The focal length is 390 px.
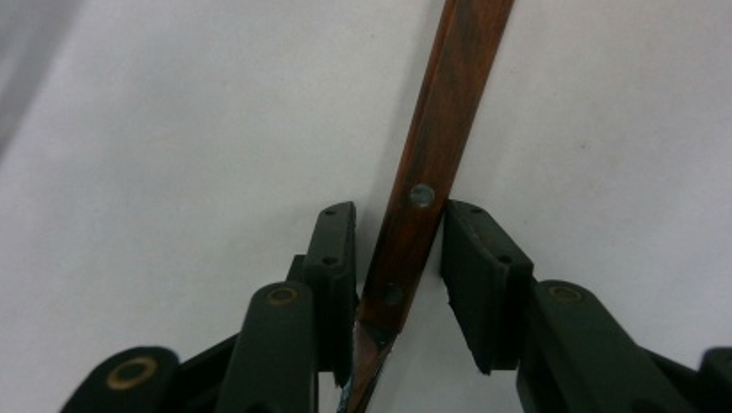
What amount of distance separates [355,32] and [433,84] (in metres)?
0.032

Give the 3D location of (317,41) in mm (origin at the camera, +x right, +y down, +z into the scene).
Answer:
(-13, -44, 103)

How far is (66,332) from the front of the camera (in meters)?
0.110

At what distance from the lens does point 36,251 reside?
0.354 ft

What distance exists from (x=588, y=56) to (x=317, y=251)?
90mm

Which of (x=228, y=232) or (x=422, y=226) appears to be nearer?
(x=422, y=226)

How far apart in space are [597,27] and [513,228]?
0.192 feet

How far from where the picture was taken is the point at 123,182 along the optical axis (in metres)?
0.106

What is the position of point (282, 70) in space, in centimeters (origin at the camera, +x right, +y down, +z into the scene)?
(-2.2, -3.7, 10.4)

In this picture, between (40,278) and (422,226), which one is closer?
(422,226)

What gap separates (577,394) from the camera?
4.8 centimetres

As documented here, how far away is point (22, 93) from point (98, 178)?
30 mm

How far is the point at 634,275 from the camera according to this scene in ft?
0.361

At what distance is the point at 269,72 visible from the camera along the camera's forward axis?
0.341ft

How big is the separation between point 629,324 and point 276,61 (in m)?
0.125

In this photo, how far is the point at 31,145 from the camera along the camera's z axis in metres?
0.105

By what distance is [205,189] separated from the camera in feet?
0.351

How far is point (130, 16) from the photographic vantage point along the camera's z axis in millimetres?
102

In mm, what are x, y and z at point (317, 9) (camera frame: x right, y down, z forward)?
(-13, -52, 102)

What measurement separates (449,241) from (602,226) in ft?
0.167
